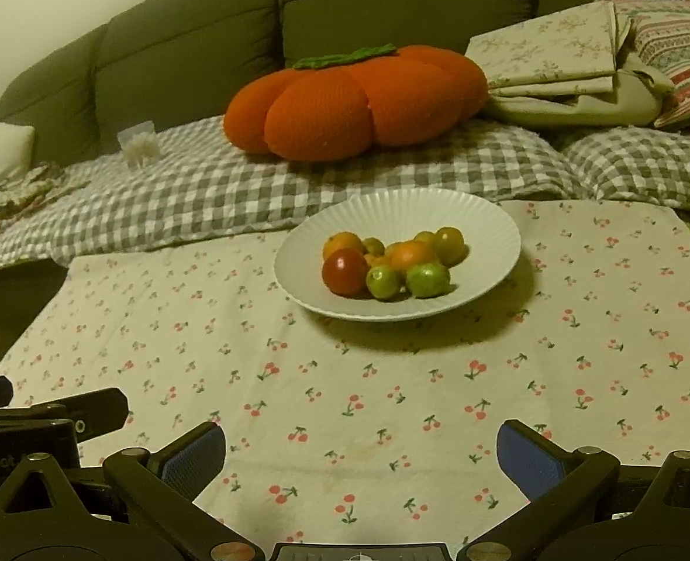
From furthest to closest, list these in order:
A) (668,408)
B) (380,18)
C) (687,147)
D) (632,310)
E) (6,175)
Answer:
(6,175)
(380,18)
(687,147)
(632,310)
(668,408)

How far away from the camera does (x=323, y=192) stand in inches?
19.83

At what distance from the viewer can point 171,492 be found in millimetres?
70

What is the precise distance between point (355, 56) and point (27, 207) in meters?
0.828

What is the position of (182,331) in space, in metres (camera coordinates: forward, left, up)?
(0.395, 0.156, -0.047)

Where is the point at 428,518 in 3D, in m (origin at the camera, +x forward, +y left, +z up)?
(0.205, -0.044, -0.126)

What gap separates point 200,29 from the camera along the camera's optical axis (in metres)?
0.944

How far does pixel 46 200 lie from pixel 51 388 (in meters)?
0.698

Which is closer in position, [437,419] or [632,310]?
[437,419]

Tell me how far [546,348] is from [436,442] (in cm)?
11.2

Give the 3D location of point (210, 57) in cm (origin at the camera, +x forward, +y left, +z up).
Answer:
(94.9, 33.4, 56.0)

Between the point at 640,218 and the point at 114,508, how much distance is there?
488 millimetres

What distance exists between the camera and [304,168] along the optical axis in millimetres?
530

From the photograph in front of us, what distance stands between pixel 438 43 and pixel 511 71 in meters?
0.301

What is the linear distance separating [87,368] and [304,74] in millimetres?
440

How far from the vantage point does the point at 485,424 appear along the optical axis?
247 mm

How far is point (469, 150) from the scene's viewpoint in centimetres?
50.4

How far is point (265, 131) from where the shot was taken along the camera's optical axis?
49.5 centimetres

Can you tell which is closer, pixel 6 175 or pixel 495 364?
pixel 495 364

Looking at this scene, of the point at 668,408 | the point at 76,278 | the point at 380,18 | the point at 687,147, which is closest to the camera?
the point at 668,408

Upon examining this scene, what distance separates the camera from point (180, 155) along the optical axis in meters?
0.693

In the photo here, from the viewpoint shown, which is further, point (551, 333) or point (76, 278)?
point (76, 278)

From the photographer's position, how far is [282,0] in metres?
0.915
